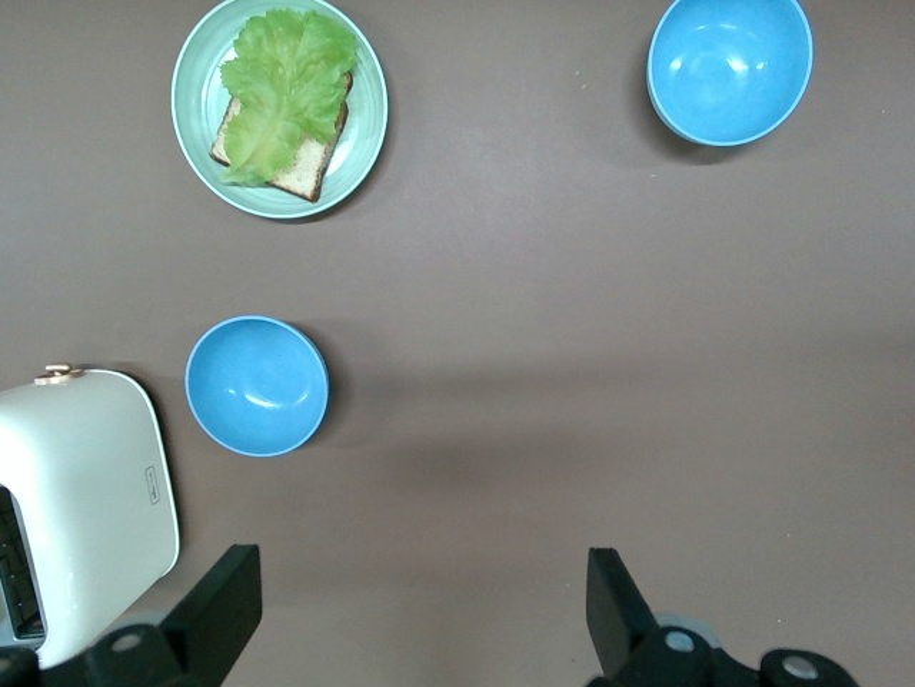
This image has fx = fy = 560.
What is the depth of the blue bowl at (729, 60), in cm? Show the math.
Physical span ≈ 12.9 cm
Opposite edges: (648, 72), (809, 72)
Apparent span = 809 - 648 = 161 px
Distance from the camera = focal length · physical span / apparent span = 560 · 12.9 / 161 = 44.9 cm
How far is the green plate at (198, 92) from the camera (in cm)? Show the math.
Physical span ≈ 19.9 cm
Opposite edges: (172, 109), (388, 109)
Apparent span = 388 - 172 = 216 px
Distance from the camera = focal length · physical span / apparent span = 560 · 19.9 / 216 = 51.6 cm
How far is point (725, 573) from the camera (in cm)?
58.3
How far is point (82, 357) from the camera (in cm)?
57.1
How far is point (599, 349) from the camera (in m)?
0.548
